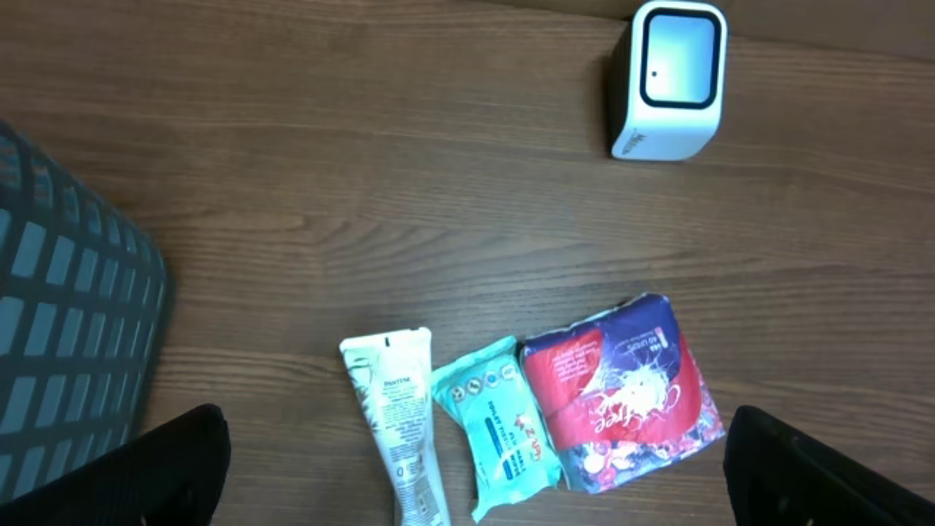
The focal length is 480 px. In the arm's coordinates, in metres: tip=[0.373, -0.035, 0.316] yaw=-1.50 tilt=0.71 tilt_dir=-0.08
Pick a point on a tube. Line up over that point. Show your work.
Tube: pixel (387, 358)
Where the gripper would land: (422, 392)
Offset right in the picture ≈ -0.028 m
Offset up in the picture ≈ 0.027 m
Picture right, in the arm's axes = (cos(yaw), sin(yaw)) = (cos(-1.50), sin(-1.50)) = (0.071, -0.997)
Picture up, in the arm's axes = (-sin(yaw), cos(yaw)) = (0.997, 0.071)
Move = offset right × picture right + offset up × picture up = -0.028 × (0.071, -0.997) + 0.027 × (0.997, 0.071) = (0.025, 0.030) m
Goal = tip + move = (0.373, -0.035) + (0.025, 0.030) = (0.398, -0.005) m
Distance to move = √(0.025² + 0.030²) = 0.039 m
Lined up before the move (within 0.02 m)? 0.039 ≥ 0.02, so no
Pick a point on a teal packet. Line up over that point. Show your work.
Teal packet: pixel (482, 392)
Where the gripper would land: (422, 392)
Offset right in the picture ≈ 0.049 m
Offset up in the picture ≈ 0.002 m
Picture right, in the arm's axes = (cos(yaw), sin(yaw)) = (cos(-1.50), sin(-1.50)) = (0.071, -0.997)
Picture up, in the arm's axes = (-sin(yaw), cos(yaw)) = (0.997, 0.071)
Move = offset right × picture right + offset up × picture up = 0.049 × (0.071, -0.997) + 0.002 × (0.997, 0.071) = (0.005, -0.049) m
Goal = tip + move = (0.373, -0.035) + (0.005, -0.049) = (0.378, -0.084) m
Distance to move = √(0.005² + (-0.049)²) = 0.049 m
Lined up before the move (within 0.02 m)? 0.049 ≥ 0.02, so no
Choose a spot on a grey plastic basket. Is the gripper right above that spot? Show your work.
Grey plastic basket: pixel (85, 285)
Where the gripper would land: (422, 392)
Offset right in the picture ≈ -0.195 m
Offset up in the picture ≈ 0.061 m
Picture right, in the arm's axes = (cos(yaw), sin(yaw)) = (cos(-1.50), sin(-1.50)) = (0.071, -0.997)
Picture up, in the arm's axes = (-sin(yaw), cos(yaw)) = (0.997, 0.071)
Move = offset right × picture right + offset up × picture up = -0.195 × (0.071, -0.997) + 0.061 × (0.997, 0.071) = (0.047, 0.199) m
Goal = tip + move = (0.373, -0.035) + (0.047, 0.199) = (0.420, 0.164) m
Distance to move = √(0.047² + 0.199²) = 0.204 m
Lined up (within 0.02 m)? 0.204 ≥ 0.02, so no
